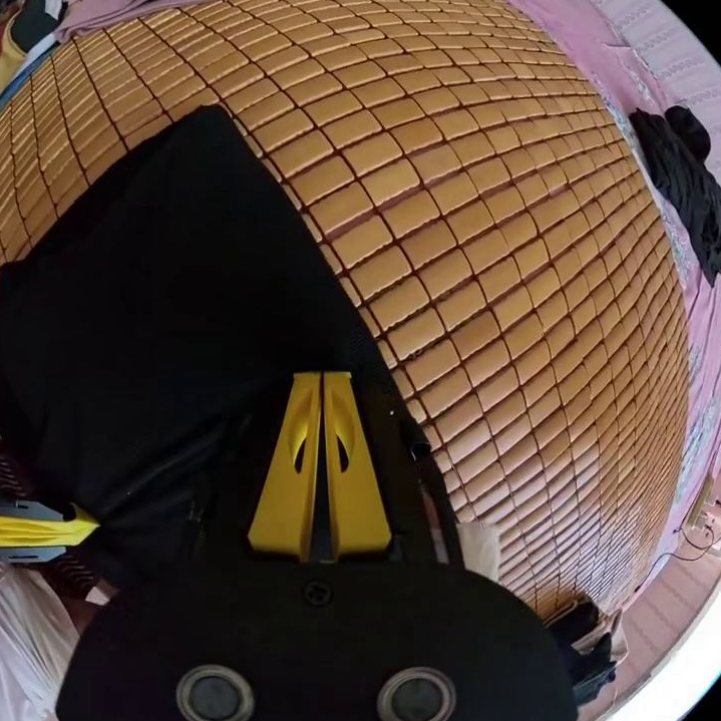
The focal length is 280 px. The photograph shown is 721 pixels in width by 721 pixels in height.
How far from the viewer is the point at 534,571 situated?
10.30 inches

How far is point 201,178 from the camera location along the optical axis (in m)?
0.127

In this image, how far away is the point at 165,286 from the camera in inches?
5.21

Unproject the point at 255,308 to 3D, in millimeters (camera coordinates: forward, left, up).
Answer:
(148, 58, 30)

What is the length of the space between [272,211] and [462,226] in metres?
0.127

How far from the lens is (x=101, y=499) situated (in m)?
0.138

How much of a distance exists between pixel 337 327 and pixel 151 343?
11.1 cm

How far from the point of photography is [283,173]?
15.2cm

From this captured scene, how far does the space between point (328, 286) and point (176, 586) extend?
0.148m

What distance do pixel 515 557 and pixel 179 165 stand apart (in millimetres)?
461

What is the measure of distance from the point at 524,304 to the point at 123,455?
0.310 m

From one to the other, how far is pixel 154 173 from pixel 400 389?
0.214m

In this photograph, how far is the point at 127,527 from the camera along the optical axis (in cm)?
14.5

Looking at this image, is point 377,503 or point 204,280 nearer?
point 377,503

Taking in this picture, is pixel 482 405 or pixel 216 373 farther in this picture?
pixel 482 405

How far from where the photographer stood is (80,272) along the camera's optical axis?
0.380ft

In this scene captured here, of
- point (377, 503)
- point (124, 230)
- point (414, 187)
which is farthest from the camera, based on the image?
point (414, 187)

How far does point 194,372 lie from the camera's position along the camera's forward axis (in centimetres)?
14.4

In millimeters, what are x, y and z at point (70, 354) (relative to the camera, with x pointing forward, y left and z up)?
(120, 187, 6)

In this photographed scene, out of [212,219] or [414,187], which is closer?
[212,219]

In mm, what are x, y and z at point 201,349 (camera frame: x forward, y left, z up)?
(143, 90, 7)

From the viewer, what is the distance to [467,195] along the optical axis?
0.581ft

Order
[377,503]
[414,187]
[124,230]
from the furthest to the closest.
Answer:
[414,187] > [124,230] > [377,503]
